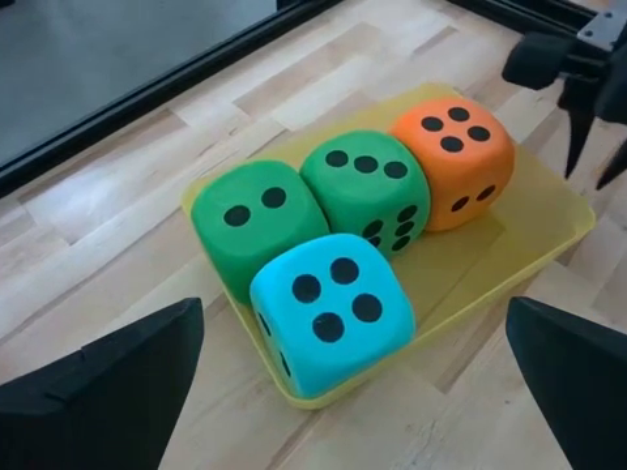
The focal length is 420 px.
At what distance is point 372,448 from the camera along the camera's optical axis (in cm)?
27.6

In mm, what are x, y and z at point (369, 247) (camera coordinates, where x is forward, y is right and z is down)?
(258, 34, 8)

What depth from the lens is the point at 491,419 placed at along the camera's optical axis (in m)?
0.284

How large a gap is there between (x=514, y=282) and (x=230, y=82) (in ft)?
1.193

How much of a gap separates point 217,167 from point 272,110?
9.5 cm

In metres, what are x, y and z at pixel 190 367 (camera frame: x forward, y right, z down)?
(0.098, -0.029, 0.031)

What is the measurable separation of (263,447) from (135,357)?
23.6 centimetres

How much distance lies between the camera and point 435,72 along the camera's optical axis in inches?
19.20

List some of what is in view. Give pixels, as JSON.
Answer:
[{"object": "yellow tray", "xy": [551, 242]}]

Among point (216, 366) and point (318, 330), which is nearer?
point (318, 330)

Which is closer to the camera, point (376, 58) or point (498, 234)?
point (498, 234)

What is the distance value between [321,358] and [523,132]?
34.4 cm

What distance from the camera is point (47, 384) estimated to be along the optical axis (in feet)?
0.205

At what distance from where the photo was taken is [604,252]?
1.158 feet

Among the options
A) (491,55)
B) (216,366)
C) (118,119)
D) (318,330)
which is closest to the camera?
(318,330)

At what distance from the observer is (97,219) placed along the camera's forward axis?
15.07 inches

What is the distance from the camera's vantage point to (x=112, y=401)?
6.8cm

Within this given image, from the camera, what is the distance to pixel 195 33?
2142 mm
